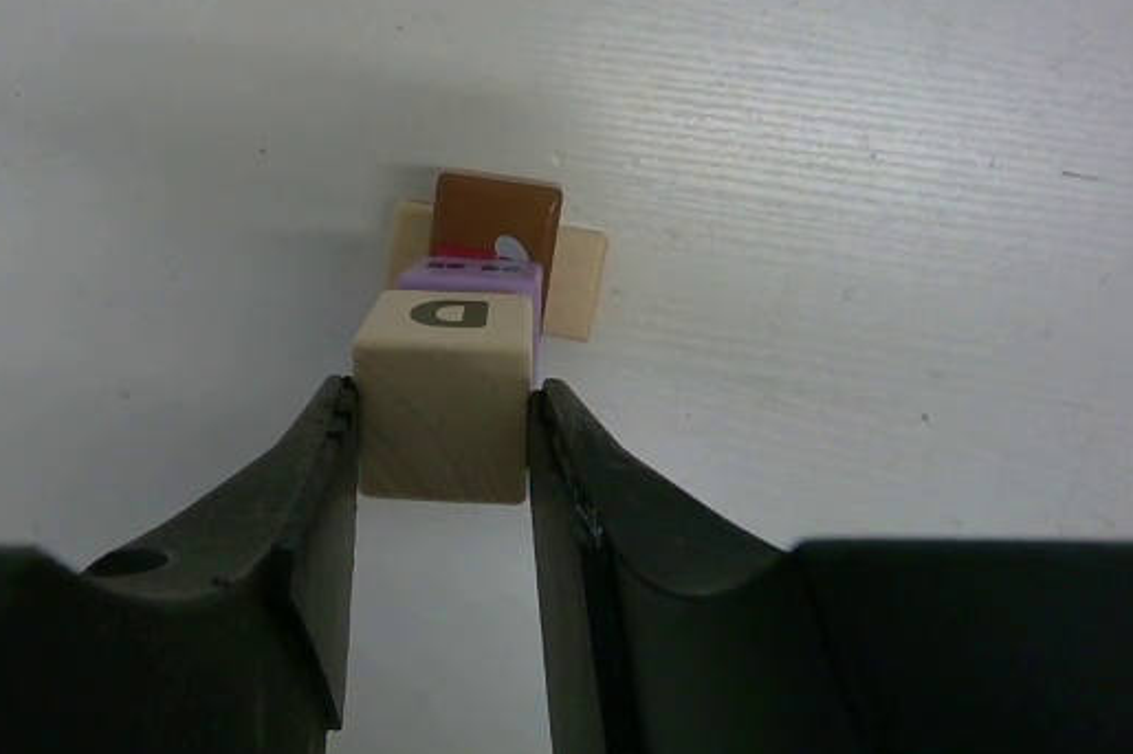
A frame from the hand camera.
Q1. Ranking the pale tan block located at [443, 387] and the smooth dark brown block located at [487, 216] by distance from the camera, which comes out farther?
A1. the smooth dark brown block

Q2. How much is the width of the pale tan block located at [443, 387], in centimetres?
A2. 3 cm

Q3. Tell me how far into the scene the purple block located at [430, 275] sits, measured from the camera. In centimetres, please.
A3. 18 cm

